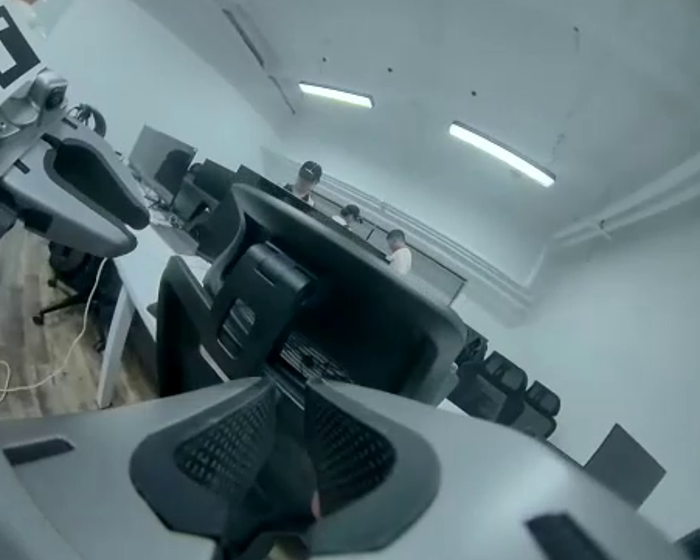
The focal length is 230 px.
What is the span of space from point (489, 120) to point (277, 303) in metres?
3.52

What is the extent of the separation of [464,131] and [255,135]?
3794 mm

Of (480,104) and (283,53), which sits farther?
(283,53)

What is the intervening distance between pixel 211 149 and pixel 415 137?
11.543 feet

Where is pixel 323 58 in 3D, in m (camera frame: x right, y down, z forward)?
(-0.216, -3.298, 2.656)

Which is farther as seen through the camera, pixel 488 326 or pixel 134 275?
pixel 488 326

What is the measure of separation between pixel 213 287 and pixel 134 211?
16.7cm

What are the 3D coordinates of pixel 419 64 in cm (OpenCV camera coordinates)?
(96.1, -247.4, 216.2)

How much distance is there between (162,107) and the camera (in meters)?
2.10

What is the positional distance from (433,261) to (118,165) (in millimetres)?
4206

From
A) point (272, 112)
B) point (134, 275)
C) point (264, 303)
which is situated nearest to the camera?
point (264, 303)

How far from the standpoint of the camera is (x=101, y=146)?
0.352 ft

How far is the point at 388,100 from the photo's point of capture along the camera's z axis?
305.4 centimetres

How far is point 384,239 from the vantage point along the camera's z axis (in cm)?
419.6

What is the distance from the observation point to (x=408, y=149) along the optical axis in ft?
12.22

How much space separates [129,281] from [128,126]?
10.808 feet

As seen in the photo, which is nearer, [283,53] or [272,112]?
[283,53]

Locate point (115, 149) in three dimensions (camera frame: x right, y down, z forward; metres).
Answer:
(-3.012, -1.737, 1.840)

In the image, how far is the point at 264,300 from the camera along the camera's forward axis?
0.551 feet

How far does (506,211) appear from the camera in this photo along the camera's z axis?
129.05 inches

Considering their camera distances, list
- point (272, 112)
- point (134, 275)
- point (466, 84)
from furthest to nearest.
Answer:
point (272, 112)
point (466, 84)
point (134, 275)

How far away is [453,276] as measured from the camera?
3.90 meters

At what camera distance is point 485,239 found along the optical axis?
338.9cm
